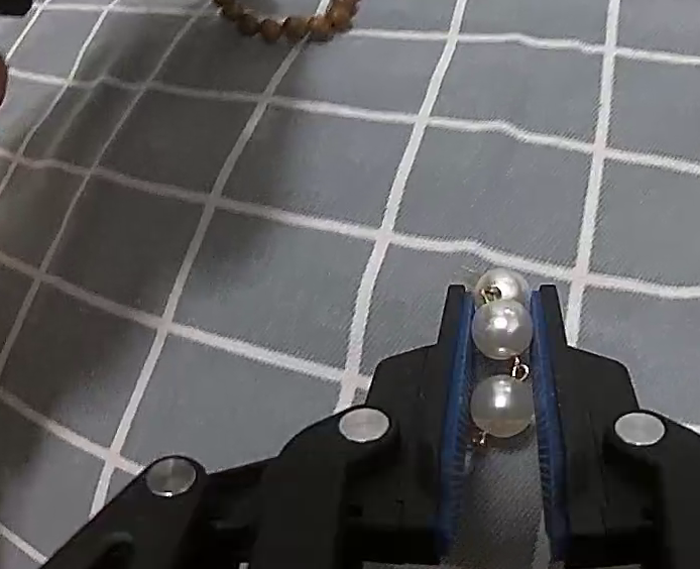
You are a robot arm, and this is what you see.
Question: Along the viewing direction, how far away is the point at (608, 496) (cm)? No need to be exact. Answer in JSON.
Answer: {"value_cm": 7}

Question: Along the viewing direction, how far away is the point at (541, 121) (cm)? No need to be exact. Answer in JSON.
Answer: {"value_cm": 15}

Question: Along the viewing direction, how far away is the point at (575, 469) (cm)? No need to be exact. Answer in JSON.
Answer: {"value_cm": 7}

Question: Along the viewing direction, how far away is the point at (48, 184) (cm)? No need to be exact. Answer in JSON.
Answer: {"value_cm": 19}

